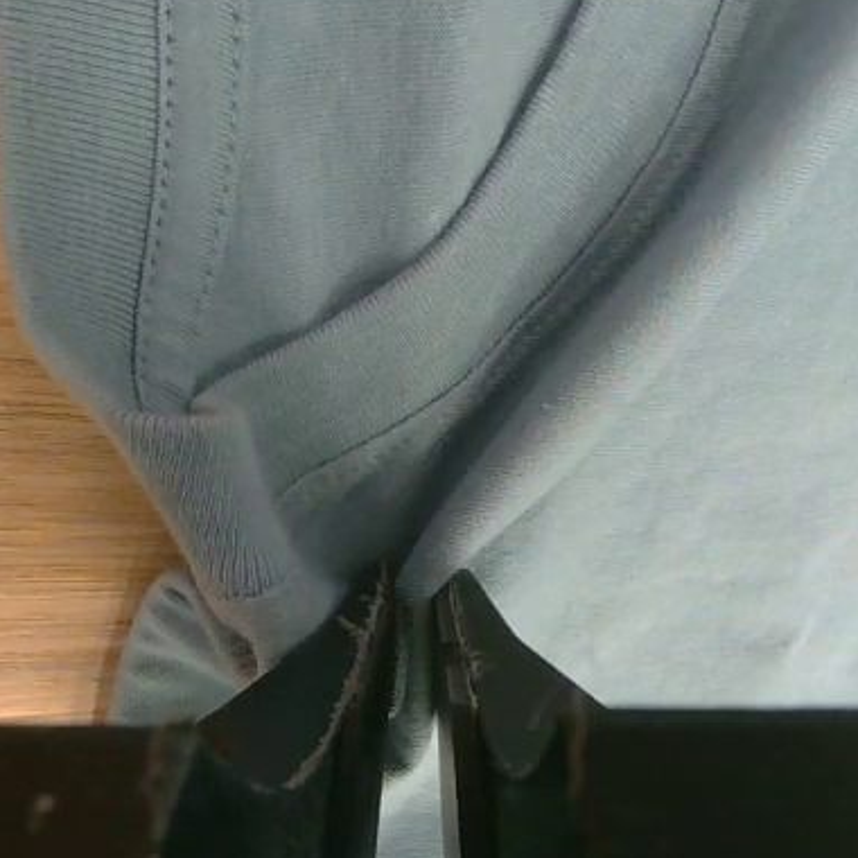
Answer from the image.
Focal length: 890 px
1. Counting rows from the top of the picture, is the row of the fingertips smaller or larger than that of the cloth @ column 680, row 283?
Larger.
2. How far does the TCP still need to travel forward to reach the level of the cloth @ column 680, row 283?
2.8 centimetres.
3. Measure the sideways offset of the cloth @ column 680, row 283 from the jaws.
Right by 4.2 centimetres.
